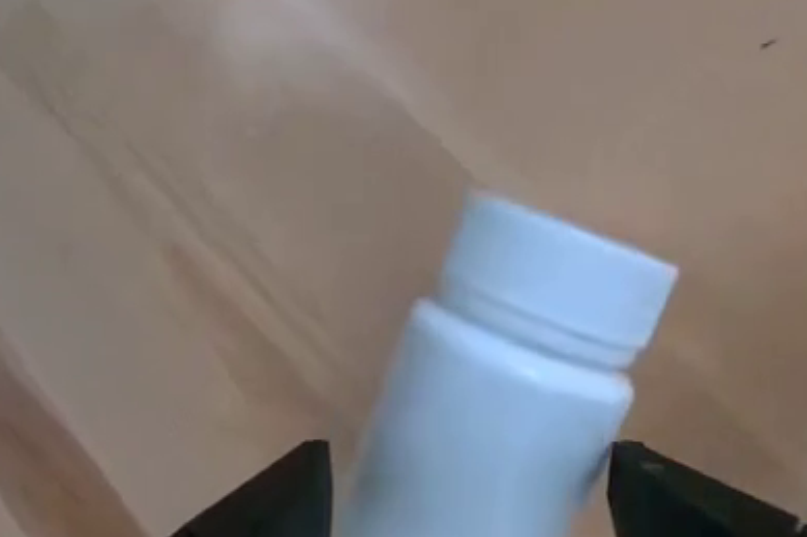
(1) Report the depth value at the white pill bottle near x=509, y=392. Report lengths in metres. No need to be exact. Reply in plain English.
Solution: The camera sees the white pill bottle near x=509, y=392 at a depth of 0.10 metres.
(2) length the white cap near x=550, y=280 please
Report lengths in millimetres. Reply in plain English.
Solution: The actual length of the white cap near x=550, y=280 is close to 32 millimetres.
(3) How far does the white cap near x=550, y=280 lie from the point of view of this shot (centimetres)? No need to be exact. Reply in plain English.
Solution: The distance between the lens and the white cap near x=550, y=280 is 9 centimetres.
